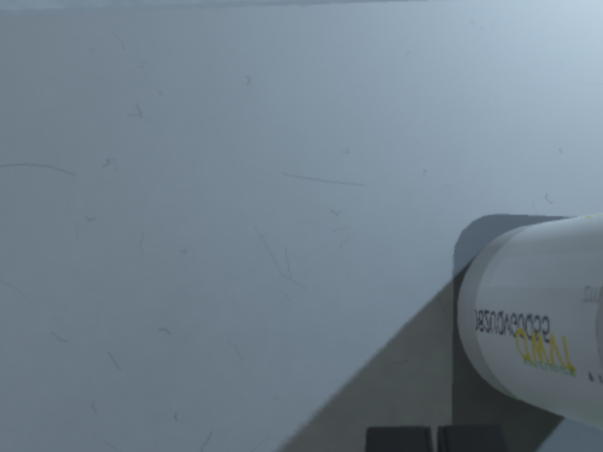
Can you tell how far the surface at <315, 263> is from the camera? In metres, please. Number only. 0.227
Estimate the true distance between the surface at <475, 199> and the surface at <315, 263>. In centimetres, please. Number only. 4.7
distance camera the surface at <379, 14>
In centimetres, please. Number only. 23.4
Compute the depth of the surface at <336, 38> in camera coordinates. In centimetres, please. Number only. 23.2
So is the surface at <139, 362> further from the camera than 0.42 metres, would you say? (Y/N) N
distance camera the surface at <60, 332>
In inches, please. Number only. 8.6
